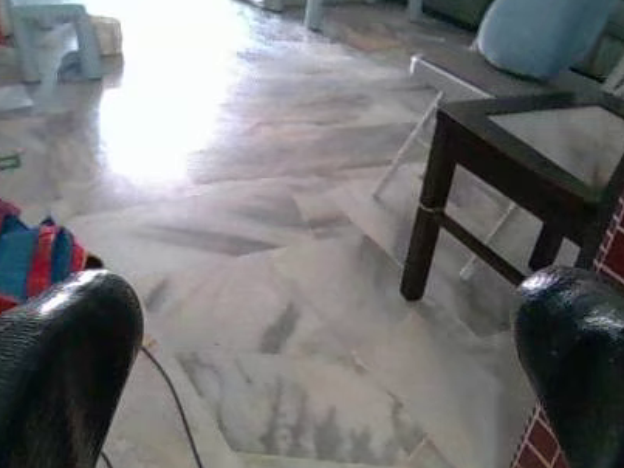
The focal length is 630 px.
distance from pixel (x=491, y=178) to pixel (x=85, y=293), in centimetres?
My estimate is 95.9 centimetres.
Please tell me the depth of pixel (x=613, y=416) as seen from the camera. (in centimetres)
Looks like 7.3 centimetres.
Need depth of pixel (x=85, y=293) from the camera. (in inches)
Its depth is about 3.4 inches.
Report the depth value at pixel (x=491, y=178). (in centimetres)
I'd say 98.9 centimetres.
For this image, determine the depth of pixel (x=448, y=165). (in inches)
The depth is 42.8 inches.
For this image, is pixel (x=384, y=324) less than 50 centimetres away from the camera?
No.
